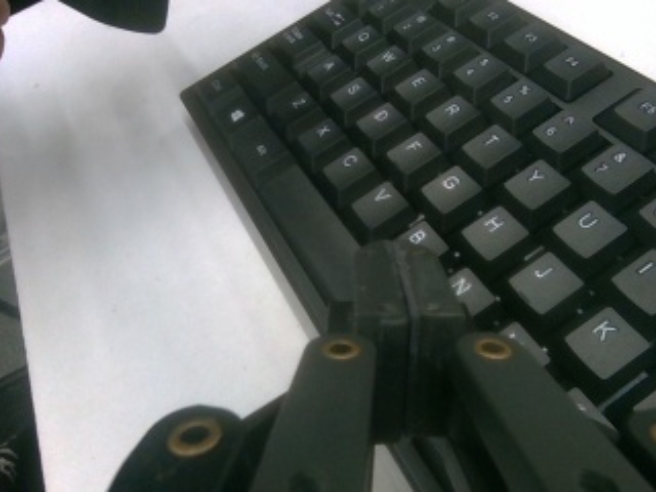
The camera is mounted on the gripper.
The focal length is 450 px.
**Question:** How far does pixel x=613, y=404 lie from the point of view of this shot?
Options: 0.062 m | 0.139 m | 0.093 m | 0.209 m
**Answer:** 0.093 m

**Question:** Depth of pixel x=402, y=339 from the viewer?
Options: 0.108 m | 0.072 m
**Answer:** 0.072 m

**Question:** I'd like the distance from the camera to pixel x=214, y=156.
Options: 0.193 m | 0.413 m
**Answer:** 0.193 m

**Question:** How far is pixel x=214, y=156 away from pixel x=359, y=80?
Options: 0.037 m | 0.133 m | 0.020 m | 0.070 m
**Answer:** 0.070 m

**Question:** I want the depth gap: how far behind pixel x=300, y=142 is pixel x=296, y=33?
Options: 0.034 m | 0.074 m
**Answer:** 0.034 m

